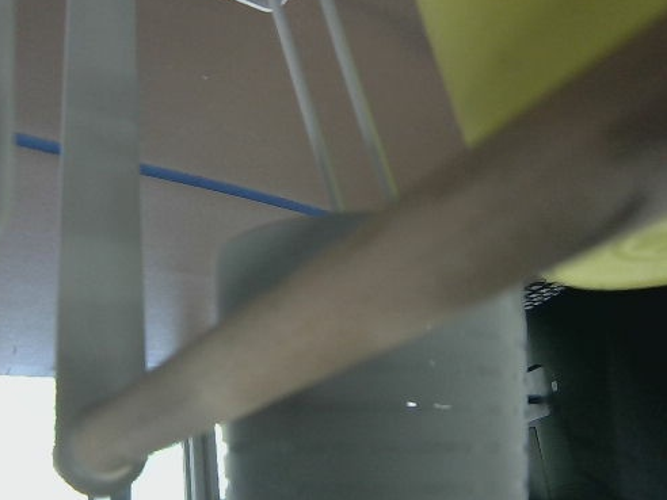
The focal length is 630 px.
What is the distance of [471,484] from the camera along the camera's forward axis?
101 mm

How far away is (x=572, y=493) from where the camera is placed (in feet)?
1.69

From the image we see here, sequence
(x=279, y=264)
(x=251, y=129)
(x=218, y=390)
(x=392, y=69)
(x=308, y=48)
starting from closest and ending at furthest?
(x=218, y=390) < (x=279, y=264) < (x=308, y=48) < (x=392, y=69) < (x=251, y=129)

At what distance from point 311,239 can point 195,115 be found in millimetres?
214

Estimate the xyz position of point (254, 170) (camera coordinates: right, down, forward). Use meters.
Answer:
(-0.045, -0.045, 0.353)

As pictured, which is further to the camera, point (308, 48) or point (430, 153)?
point (430, 153)

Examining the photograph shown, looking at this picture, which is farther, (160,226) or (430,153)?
(160,226)

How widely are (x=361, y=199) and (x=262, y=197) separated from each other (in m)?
0.07

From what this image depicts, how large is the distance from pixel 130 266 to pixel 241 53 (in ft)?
0.49

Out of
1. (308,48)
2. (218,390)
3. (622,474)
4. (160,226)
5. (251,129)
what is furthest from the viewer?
(622,474)

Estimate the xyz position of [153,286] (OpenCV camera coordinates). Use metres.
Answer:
(-0.138, 0.028, 0.479)

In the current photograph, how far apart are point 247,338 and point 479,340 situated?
4.5cm

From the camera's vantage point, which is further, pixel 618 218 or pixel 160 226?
pixel 160 226

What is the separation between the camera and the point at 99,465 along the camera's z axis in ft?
0.39

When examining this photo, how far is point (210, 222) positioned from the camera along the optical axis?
401 mm

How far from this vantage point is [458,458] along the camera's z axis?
0.330 feet

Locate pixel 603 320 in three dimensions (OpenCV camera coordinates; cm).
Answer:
(21.4, 5.6, 50.7)

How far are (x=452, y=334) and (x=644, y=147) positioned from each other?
2.38 inches

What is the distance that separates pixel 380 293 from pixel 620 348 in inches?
19.02

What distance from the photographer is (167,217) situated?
38.7 centimetres

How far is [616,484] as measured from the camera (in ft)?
1.57

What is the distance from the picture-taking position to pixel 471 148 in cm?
5.6

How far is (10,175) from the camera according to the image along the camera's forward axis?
81 millimetres
